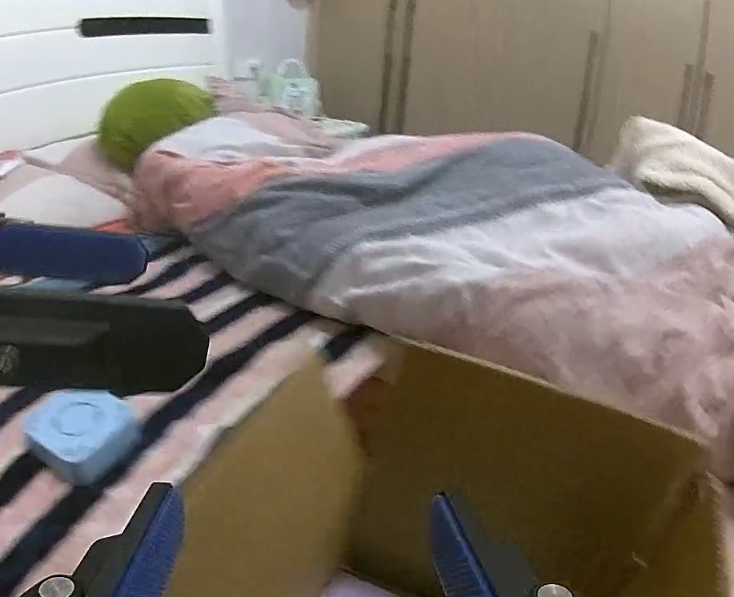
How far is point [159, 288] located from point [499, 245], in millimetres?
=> 422mm
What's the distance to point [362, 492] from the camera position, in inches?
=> 9.2in
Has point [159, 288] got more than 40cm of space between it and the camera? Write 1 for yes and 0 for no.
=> 1
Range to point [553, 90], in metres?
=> 1.780m
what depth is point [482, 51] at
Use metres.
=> 1.834m
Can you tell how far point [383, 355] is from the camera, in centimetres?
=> 51.8cm
